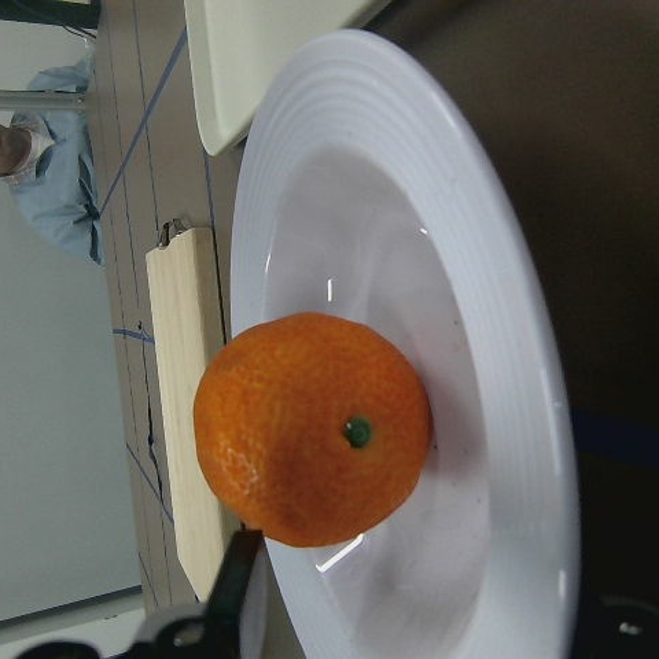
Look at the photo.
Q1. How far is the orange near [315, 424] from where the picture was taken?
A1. Approx. 0.166 meters

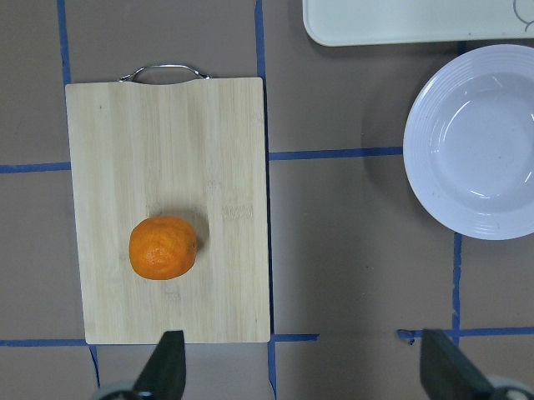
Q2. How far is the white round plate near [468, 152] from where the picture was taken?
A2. Approx. 0.469 meters

